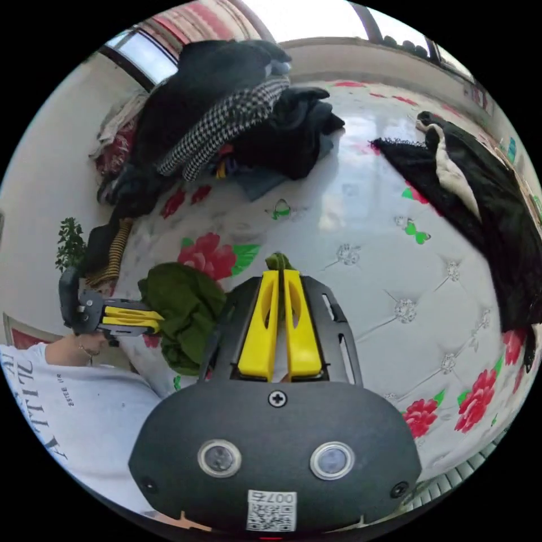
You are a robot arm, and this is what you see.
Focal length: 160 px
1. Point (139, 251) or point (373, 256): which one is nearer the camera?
point (373, 256)
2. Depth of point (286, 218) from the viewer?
approximately 37.9 centimetres
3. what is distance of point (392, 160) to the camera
approximately 31.6 centimetres
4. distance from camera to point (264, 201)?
approximately 42.5 centimetres
